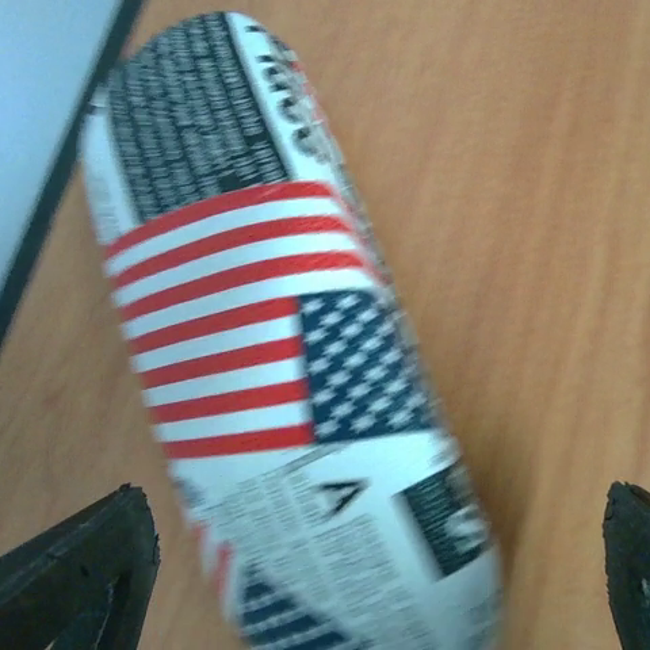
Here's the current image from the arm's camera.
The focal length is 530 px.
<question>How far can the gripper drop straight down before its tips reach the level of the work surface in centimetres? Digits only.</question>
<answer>3.3</answer>
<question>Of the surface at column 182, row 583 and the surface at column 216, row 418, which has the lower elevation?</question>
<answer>surface at column 182, row 583</answer>
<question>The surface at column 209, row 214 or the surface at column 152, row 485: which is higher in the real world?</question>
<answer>surface at column 209, row 214</answer>
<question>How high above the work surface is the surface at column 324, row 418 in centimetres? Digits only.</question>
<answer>3.7</answer>
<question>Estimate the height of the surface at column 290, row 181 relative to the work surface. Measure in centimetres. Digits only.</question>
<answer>3.7</answer>
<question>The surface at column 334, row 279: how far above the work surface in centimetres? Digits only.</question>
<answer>3.6</answer>
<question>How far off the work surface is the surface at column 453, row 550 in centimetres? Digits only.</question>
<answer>3.0</answer>
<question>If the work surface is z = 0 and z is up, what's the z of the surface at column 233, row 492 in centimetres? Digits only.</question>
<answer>3.5</answer>
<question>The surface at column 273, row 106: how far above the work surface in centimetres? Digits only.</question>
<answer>3.6</answer>
